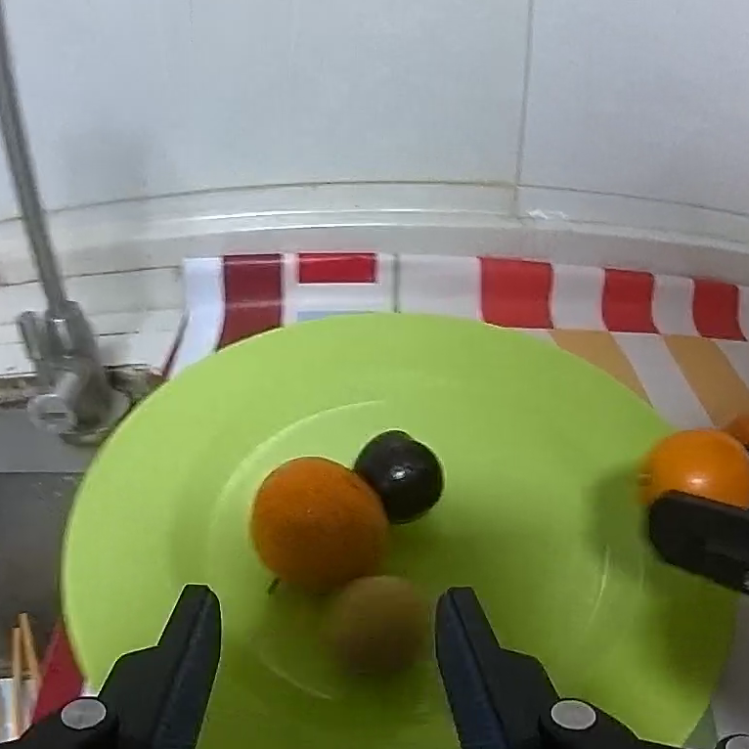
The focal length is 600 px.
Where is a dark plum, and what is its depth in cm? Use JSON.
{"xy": [401, 477], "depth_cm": 18.7}
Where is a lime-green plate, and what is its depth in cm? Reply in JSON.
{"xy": [541, 460], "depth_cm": 21.6}
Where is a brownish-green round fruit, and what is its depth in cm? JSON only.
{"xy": [372, 624], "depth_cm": 14.5}
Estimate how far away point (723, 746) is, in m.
0.065
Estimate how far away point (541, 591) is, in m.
0.177
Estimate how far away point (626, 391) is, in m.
0.223
